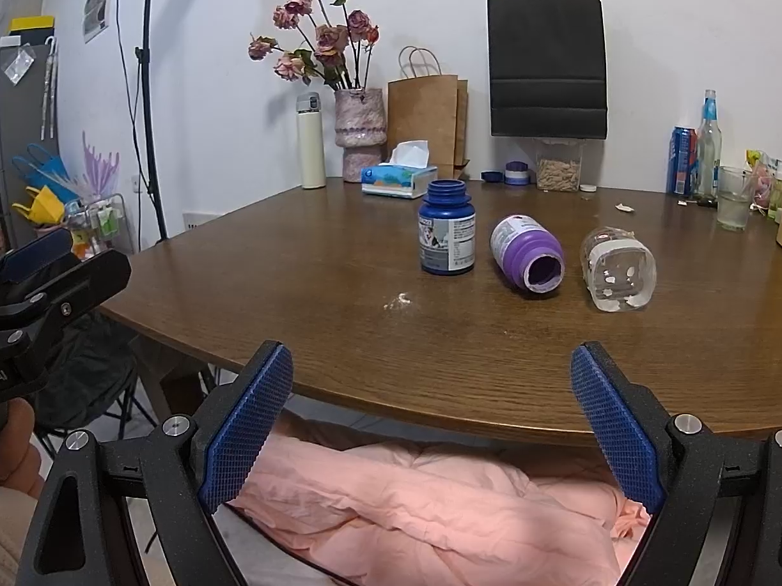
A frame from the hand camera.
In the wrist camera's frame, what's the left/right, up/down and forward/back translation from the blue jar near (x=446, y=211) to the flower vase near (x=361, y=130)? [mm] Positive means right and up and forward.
(-185, 228, 508)
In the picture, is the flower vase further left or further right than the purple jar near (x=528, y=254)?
left
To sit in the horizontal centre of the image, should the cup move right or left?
left
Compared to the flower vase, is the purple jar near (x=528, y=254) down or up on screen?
down
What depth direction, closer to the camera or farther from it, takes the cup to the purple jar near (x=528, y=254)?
closer
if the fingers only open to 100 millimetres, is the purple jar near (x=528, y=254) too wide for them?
No
